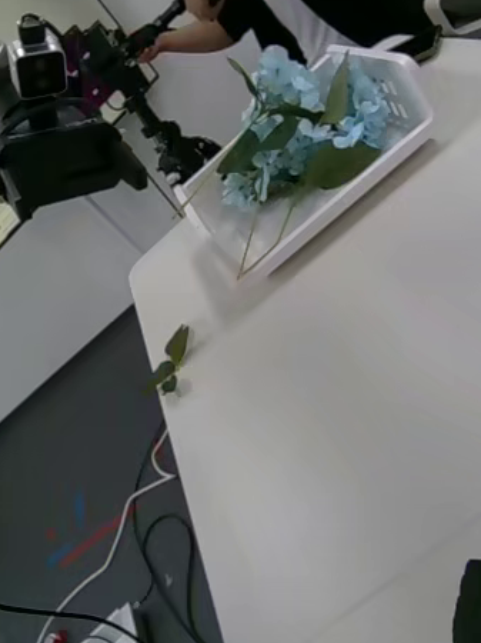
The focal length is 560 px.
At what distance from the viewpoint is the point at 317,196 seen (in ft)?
2.906

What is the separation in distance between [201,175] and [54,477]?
1.784 meters

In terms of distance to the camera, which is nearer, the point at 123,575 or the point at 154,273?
the point at 154,273

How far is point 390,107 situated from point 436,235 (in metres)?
0.291

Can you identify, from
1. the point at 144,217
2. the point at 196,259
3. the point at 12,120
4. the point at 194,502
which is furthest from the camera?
the point at 144,217

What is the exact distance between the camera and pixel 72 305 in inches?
107.14

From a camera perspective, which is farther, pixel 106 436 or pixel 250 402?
pixel 106 436

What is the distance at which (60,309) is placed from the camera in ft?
8.913

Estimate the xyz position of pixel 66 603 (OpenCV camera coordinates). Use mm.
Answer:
(-568, 920, 1813)

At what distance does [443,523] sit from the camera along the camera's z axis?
0.463m

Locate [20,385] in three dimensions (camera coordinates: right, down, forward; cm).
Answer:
(-116.4, 33.7, 290.1)

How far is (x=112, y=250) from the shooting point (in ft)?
8.588

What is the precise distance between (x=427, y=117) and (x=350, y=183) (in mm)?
138

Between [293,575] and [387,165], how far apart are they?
53.8cm

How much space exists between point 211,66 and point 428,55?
1639mm

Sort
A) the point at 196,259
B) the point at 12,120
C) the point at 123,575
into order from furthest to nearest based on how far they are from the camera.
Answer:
the point at 123,575 → the point at 196,259 → the point at 12,120

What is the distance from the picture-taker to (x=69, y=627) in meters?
1.743

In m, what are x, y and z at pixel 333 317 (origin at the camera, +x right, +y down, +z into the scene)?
(0.112, -0.005, 0.699)

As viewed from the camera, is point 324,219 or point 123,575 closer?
point 324,219

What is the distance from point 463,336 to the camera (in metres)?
0.564

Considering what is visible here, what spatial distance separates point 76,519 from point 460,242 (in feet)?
6.082

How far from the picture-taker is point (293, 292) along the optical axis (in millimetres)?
785

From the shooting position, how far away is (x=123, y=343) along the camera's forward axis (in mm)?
2699
